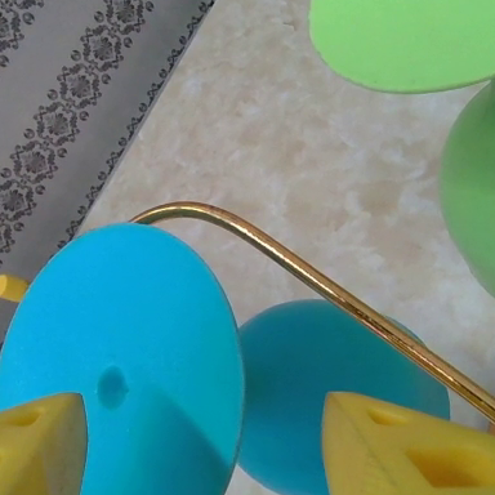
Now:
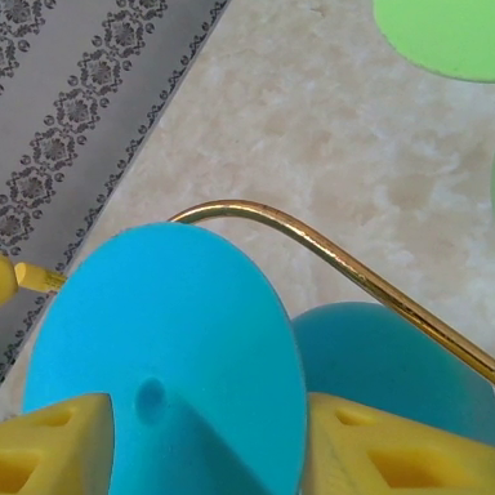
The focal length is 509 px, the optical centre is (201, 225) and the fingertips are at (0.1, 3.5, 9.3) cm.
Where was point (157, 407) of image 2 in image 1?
[118, 392]
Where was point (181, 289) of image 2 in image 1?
[134, 284]
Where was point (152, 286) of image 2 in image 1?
[109, 283]
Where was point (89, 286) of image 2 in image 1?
[54, 287]
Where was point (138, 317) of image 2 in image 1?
[97, 311]
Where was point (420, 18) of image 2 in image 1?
[348, 37]
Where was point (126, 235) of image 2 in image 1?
[89, 236]
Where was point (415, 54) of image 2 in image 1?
[343, 69]
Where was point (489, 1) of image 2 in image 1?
[404, 22]
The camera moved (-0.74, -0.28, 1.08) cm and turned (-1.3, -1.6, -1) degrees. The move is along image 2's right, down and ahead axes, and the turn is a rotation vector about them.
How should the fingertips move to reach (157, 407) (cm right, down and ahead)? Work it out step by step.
Same point in image 1: (118, 392)
Lens distortion: small
Corrected for the turn = (118, 392) rotated by (1.3, 1.6, 1) degrees = (130, 377)
Shift in y = 377 - 407 = -30 px
Pixels from centre = 377 - 225 = 152 px
Depth = (focal length * move down - pixels from centre * move ahead) / shift = (509 * (-0.28) - 152 * 1.08) / (-30) = (-142.52 - 164.16) / (-30) = -306.68 / (-30) = 10.2 cm
Right of the camera = (x - centre x) * depth / focal length = (157 - 201) * 10.2 / 509 = -0.9 cm
Down from the camera = (y - centre y) * depth / focal length = (407 - 225) * 10.2 / 509 = 3.6 cm
From the fingertips = (right, down, depth) - fingertips = (-0.9, 3.6, 10.2) - (0.1, 3.5, 9.3) = (-1.0, 0.1, 0.9) cm
If I closed now, would that point be between the fingertips? maybe
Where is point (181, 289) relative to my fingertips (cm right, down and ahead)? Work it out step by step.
Same point in image 1: (134, 284)
Lens distortion: small
Corrected for the turn = (134, 284) rotated by (1.3, 1.6, 1) degrees = (148, 271)
Shift in x = 148 - 181 = -33 px
Pixels from centre = 148 - 201 = -53 px
Depth = (focal length * move right - pixels from centre * move ahead) / shift = (509 * (-0.74) - (-53) * 1.08) / (-33) = (-376.66 - (-57.24)) / (-33) = -319.42 / (-33) = 9.7 cm
Right of the camera = (x - centre x) * depth / focal length = (181 - 201) * 9.7 / 509 = -0.4 cm
Down from the camera = (y - centre y) * depth / focal length = (289 - 225) * 9.7 / 509 = 1.2 cm
From the fingertips = (right, down, depth) - fingertips = (-0.4, 1.2, 9.7) - (0.1, 3.5, 9.3) = (-0.5, -2.3, 0.4) cm
If I closed now, would that point be between the fingertips? no
